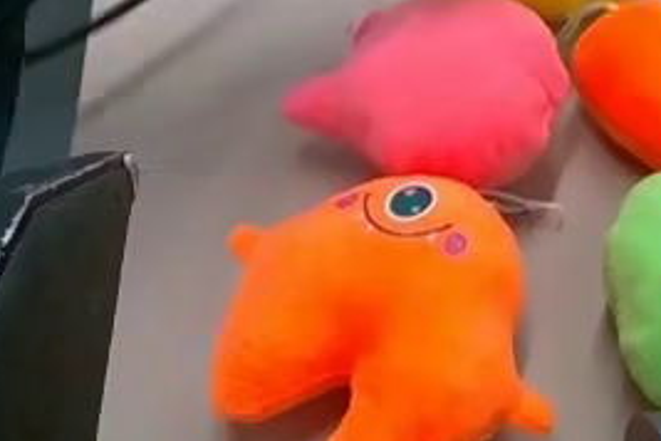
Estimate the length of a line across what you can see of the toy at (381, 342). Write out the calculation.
True span ≈ 9.3 cm
Edge pixels: (213, 403), (521, 293)
Span in pixels = √((521 - 213)² + (403 - 293)²) = 327 px
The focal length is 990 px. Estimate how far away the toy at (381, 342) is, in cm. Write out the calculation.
Depth = focal length × true span / span in pixels = 990 × 9.3 / 327 = 28.2 cm
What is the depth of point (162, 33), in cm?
42.9
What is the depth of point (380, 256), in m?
0.283
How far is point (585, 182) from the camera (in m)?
0.363
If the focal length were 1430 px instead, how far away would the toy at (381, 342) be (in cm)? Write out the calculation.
Depth = focal length × true span / span in pixels = 1430 × 9.3 / 327 = 40.7 cm
